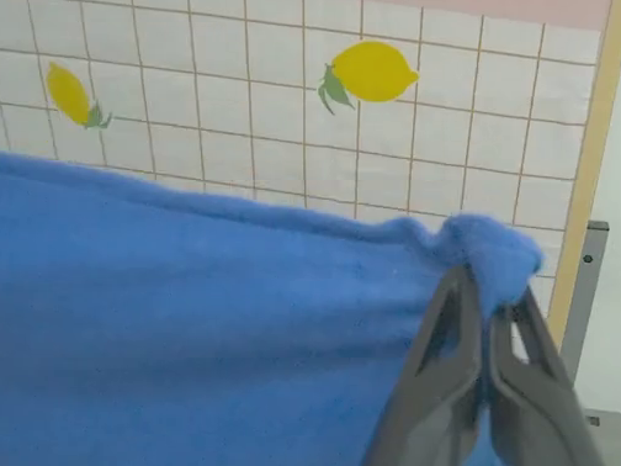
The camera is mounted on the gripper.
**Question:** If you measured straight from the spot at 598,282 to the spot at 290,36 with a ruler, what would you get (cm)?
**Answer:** Approx. 47.6 centimetres.

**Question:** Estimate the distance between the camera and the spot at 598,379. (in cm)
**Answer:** Approx. 77.3 centimetres.

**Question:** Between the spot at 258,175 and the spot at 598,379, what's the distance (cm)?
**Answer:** Approx. 53.4 centimetres.

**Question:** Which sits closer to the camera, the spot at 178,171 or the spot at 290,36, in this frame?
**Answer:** The spot at 290,36.

